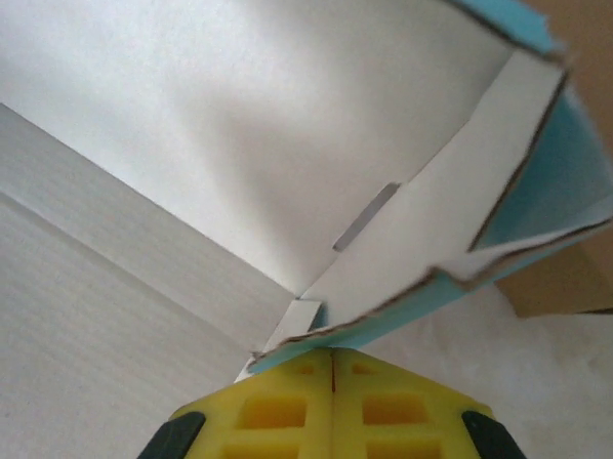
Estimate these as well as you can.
Operator: sideways offset the brown cardboard box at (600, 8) vs gripper
[a] right 0.114 meters
[b] left 0.114 meters
Robot: [a] right 0.114 meters
Operator: The brown cardboard box relative to the end effector axis, up/down, as seen from the wrist camera?
[a] down 0.079 meters
[b] up 0.079 meters
Robot: [b] up 0.079 meters
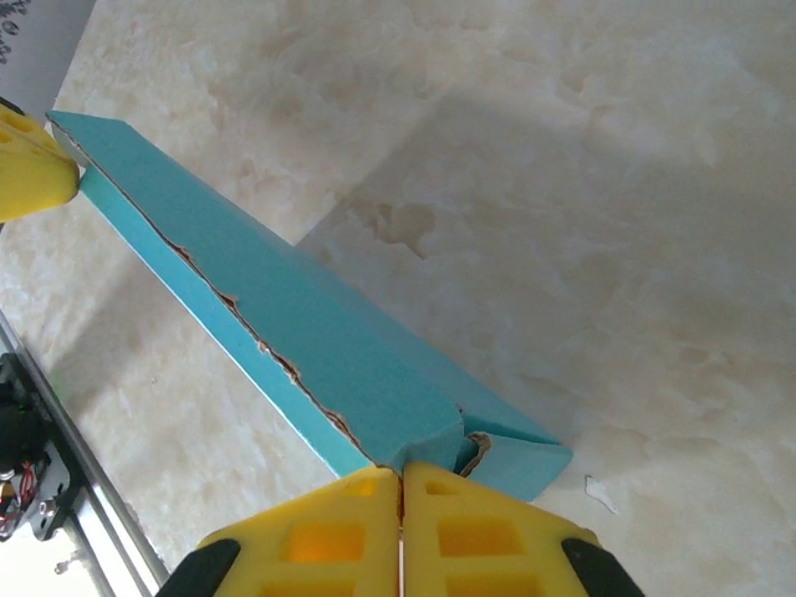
Operator: sideways offset the blue-edged paper box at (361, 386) vs gripper
Robot: left 0.009 meters
Operator: The blue-edged paper box relative to the end effector axis, up/down, as seen from the wrist camera?
Robot: up 0.006 meters
